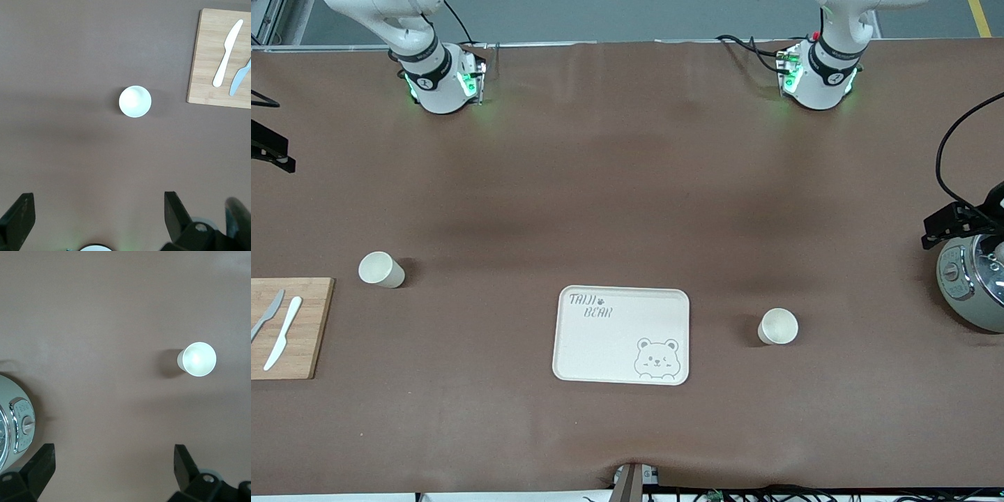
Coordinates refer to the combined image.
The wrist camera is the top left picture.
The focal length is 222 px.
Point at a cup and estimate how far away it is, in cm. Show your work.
Pixel: (136, 101)
Opposite edges: (135, 85), (135, 117)
Span in pixels = 117 - 85 = 32 px
Actual span: about 7.8 cm
Distance from the camera = focal length * actual span / span in pixels = 222 * 7.8 / 32 = 54.1 cm
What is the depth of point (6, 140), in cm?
63.8
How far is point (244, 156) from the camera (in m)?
0.630
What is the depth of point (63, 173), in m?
0.654
